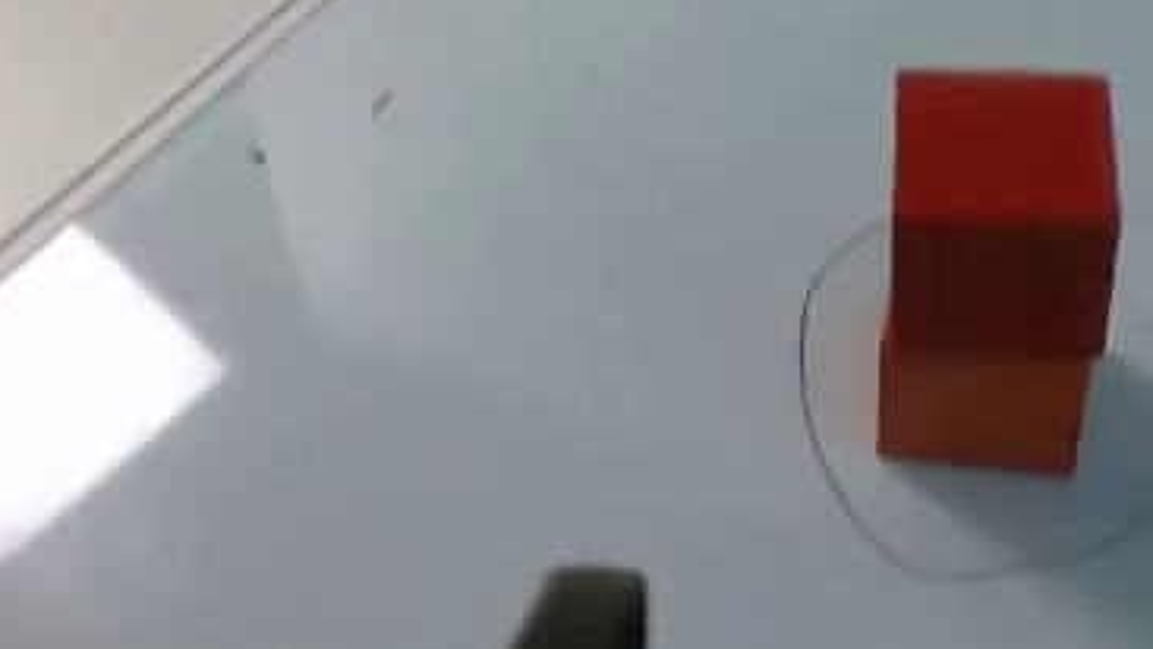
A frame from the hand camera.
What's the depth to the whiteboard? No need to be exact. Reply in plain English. Around 55 centimetres.
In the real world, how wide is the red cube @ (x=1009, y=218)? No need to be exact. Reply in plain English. 5 centimetres
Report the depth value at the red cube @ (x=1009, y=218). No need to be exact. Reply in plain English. 42 centimetres from the camera.
